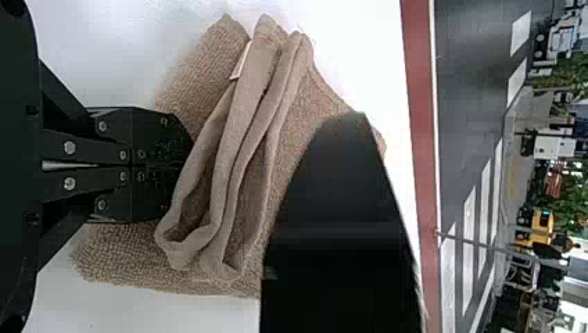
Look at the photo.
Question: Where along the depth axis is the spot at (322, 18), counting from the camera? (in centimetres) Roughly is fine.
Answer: roughly 29 cm

